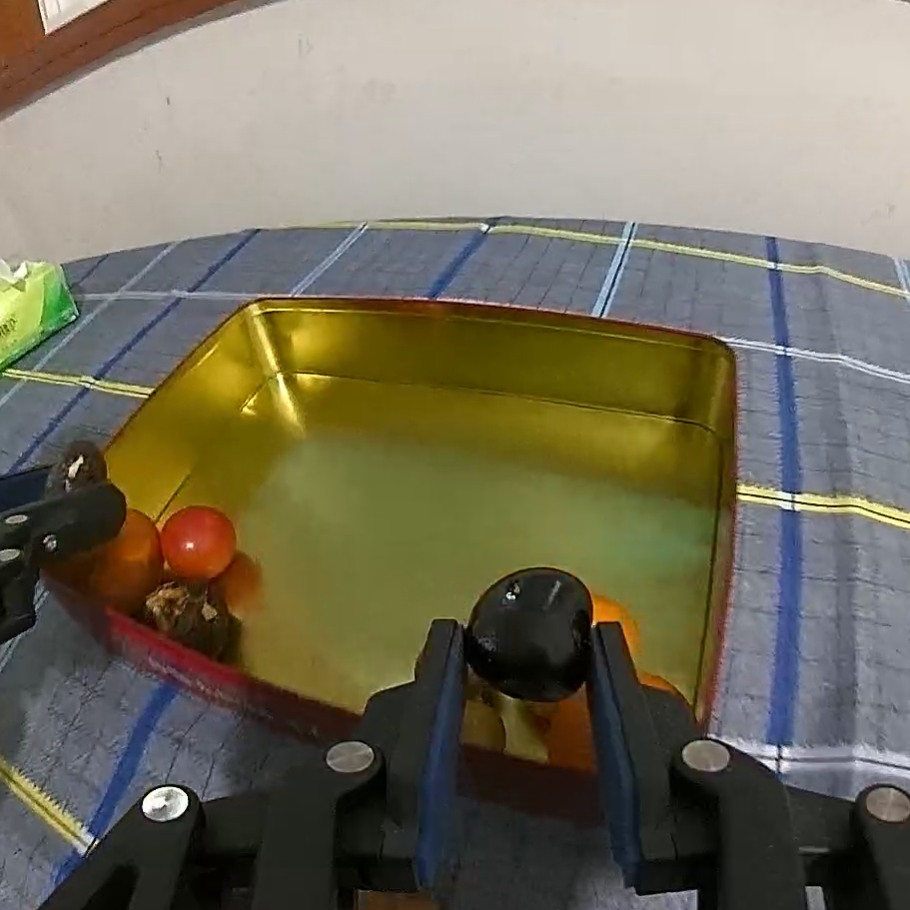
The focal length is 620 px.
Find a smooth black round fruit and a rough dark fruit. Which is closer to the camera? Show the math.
Smooth black round fruit: at (527, 634), depth ≈ 11.1 cm
Rough dark fruit: at (189, 609), depth ≈ 18.9 cm
Comparison: 11.1 < 18.9
Closer to the camera: smooth black round fruit
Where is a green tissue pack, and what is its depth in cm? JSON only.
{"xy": [8, 331], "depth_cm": 35.8}
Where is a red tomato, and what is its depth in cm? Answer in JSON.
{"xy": [197, 542], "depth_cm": 20.7}
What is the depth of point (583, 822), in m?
0.156
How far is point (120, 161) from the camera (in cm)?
56.8
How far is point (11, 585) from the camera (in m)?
0.099
